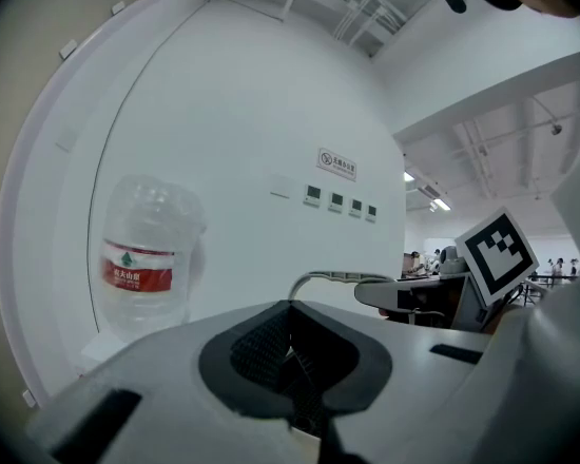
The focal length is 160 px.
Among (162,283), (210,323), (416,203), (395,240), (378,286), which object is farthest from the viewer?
(416,203)

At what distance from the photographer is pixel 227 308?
0.568m

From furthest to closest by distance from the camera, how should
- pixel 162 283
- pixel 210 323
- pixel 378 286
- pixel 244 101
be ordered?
1. pixel 244 101
2. pixel 162 283
3. pixel 378 286
4. pixel 210 323

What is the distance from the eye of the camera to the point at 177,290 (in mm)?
360

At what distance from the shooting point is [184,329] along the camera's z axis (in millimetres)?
65

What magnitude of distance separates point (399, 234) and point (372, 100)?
1.076 m

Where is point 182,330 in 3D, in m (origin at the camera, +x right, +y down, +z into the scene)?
(-0.053, 0.050, 0.064)

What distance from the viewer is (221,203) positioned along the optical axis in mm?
567

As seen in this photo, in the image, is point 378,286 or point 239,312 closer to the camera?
point 239,312

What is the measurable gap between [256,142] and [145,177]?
47.1cm

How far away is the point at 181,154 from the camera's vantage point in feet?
1.643

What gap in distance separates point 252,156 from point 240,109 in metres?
0.252

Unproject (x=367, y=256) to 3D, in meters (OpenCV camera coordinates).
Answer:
(0.439, 0.143, 0.850)

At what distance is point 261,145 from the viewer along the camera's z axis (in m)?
0.625

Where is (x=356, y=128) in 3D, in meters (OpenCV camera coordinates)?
(0.434, -0.662, 0.859)

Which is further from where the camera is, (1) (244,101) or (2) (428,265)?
(2) (428,265)

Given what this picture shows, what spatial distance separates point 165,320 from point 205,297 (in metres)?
0.214

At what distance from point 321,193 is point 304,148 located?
0.778 ft

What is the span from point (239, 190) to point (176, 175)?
25.2 cm

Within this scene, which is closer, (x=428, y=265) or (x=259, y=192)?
(x=259, y=192)

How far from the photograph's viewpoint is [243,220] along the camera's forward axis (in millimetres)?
599

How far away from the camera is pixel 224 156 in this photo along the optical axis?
56.6 centimetres

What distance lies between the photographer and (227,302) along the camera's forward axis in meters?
0.569
